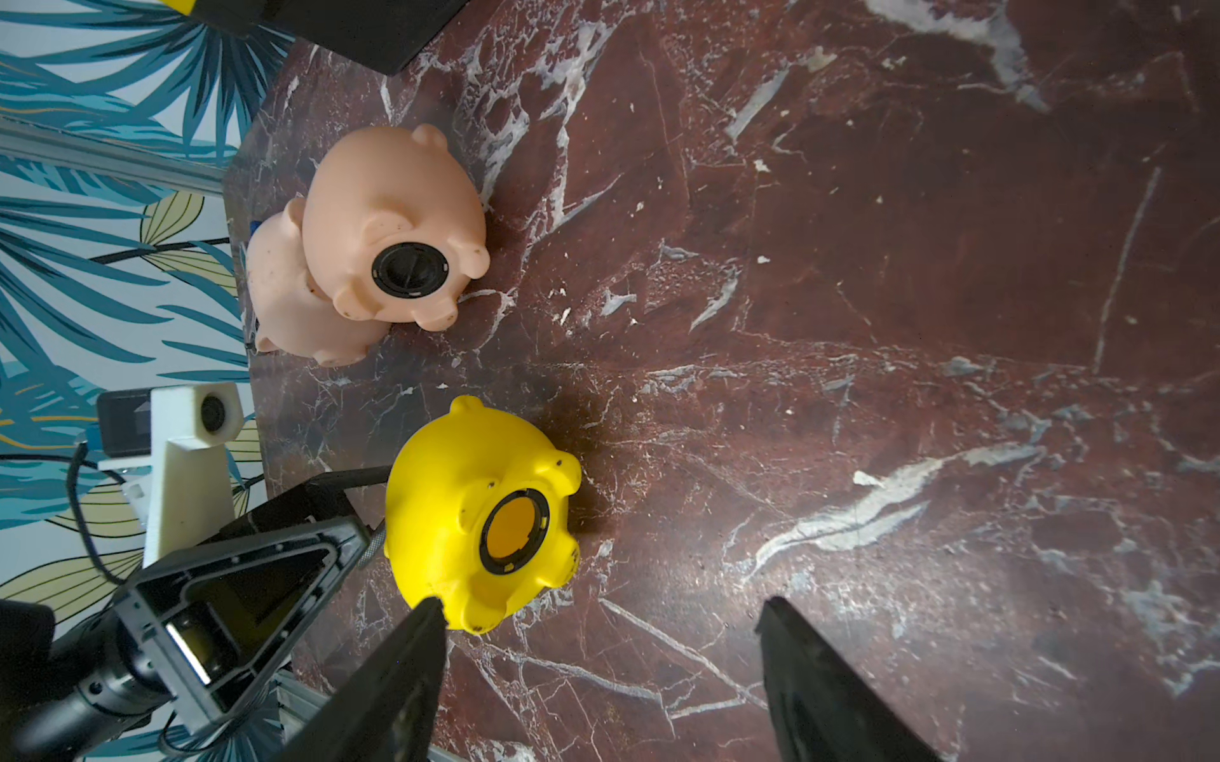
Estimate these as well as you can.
I'd like to know the width of the peach-pink piggy bank at column 391, row 228. Give it in cm. Tell me briefly.
Maybe 10.5 cm.
